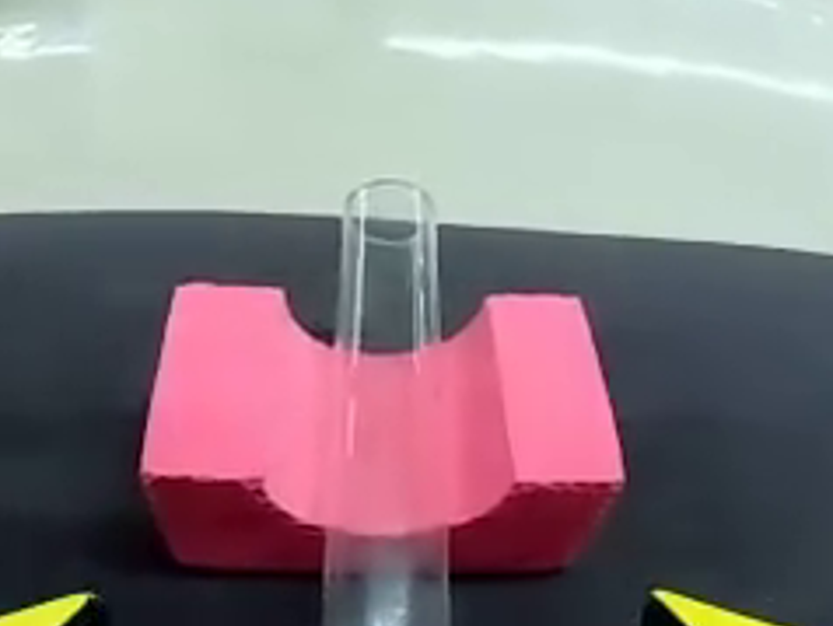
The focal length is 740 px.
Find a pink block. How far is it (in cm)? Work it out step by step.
Location: (505, 459)
Edge pixels: (150, 424), (618, 442)
Apparent span = √((618 - 150)² + (442 - 424)²) = 468 px
Real span ≈ 7.9 cm
Depth = focal length × real span / apparent span = 740 × 7.9 / 468 = 12.5 cm
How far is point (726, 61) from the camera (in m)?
2.301
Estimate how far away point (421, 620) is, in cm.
10.8
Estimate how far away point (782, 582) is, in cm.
14.5
